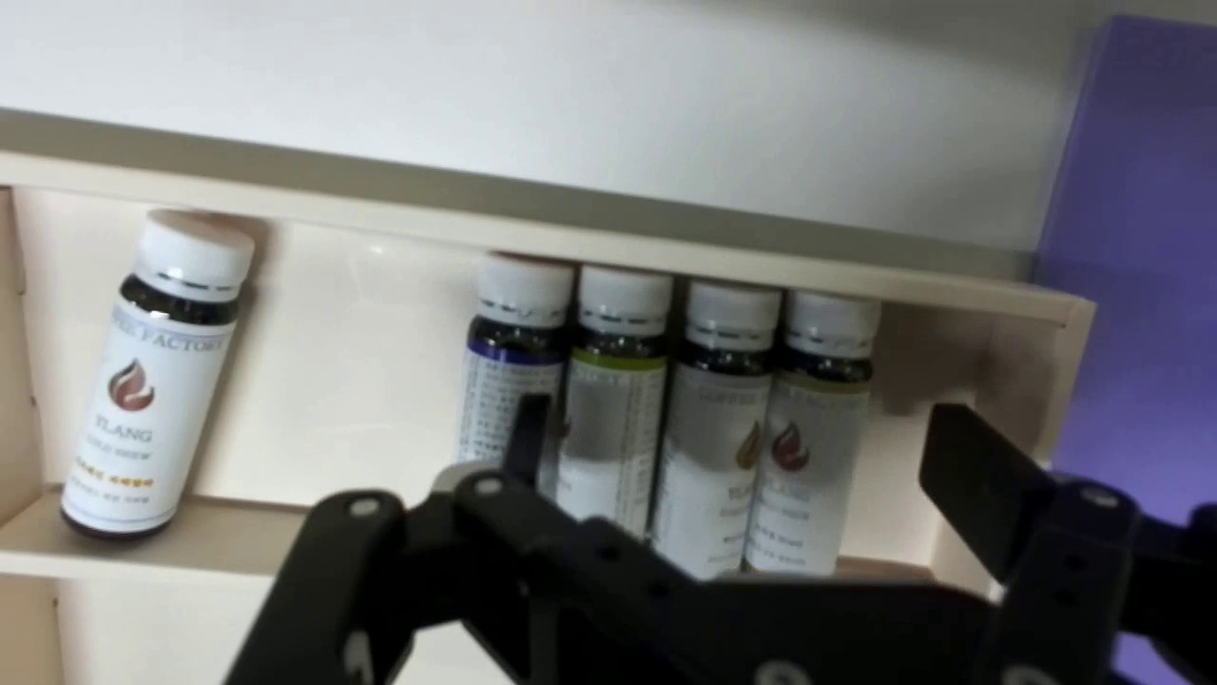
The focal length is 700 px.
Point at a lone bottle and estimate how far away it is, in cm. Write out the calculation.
Location: (153, 380)
Endpoints: (105, 534), (204, 221)
Size in the image = √((204 − 105)² + (534 − 221)²) = 328 px
Physical size ≈ 7.9 cm
Depth = focal length × physical size ÷ size in the image = 700 × 7.9 ÷ 328 = 16.9 cm
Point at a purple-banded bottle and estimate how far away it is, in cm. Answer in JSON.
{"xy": [513, 371], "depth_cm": 16.3}
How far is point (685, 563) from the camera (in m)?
0.182
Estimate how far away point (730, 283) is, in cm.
16.6
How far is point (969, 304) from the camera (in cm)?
16.3
